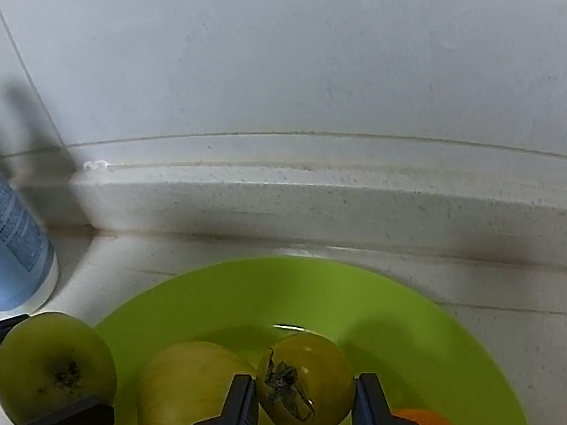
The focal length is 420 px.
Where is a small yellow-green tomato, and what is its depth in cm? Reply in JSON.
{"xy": [309, 384], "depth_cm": 10.7}
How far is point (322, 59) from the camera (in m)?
0.157
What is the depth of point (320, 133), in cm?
19.0
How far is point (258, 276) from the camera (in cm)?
19.7
